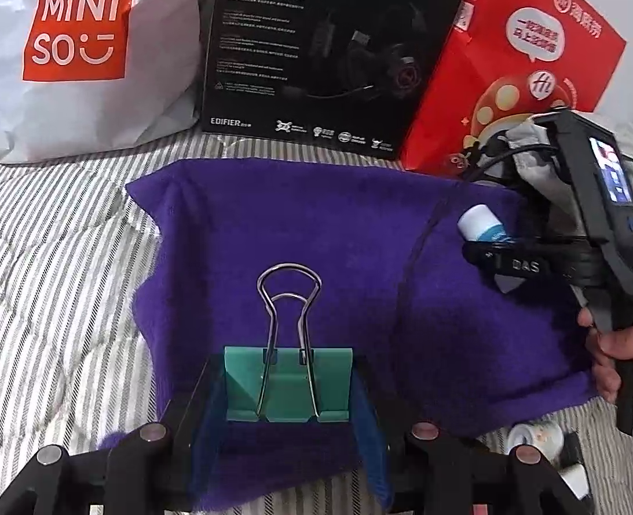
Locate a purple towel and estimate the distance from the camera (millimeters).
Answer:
(293, 242), 256 millimeters

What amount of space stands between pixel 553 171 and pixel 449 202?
11.5 cm

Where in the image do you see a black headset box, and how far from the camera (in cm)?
(328, 28), 26.1 cm

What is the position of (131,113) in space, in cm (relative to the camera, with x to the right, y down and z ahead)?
(-15.1, -12.2, 25.0)

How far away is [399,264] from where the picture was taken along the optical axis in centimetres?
27.0

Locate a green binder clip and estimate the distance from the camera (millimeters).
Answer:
(285,384), 108 millimeters

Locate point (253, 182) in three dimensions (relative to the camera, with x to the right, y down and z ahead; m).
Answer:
(-0.046, -0.055, 0.254)

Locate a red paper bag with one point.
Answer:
[519,51]

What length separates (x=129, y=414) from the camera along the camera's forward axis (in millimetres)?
159

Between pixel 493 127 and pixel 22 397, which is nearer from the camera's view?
pixel 22 397

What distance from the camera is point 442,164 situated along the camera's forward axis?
361 millimetres

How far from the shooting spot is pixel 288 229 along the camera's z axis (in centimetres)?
26.2

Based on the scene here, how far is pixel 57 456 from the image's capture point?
0.182ft

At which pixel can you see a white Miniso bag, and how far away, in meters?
(79, 22), 0.162 meters

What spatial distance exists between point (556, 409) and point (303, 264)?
22.8cm

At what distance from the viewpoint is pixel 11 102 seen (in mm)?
189

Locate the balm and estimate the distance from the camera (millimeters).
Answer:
(482, 223), 287 millimeters

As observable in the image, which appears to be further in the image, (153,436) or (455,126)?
(455,126)

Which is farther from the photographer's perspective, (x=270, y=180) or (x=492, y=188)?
(x=492, y=188)

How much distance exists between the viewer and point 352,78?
30.0 centimetres

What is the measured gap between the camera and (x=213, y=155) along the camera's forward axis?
1.024ft

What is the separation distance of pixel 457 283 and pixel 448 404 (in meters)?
0.105

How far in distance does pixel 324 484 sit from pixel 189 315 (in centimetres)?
11.8
